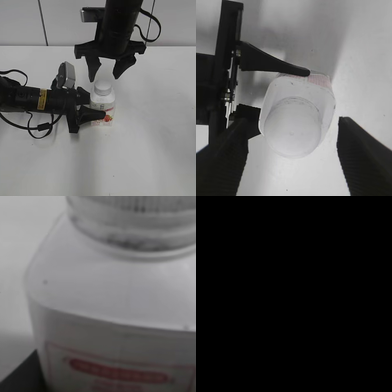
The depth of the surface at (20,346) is 15.8 cm.
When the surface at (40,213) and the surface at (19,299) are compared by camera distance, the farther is the surface at (40,213).
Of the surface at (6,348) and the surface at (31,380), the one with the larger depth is the surface at (6,348).
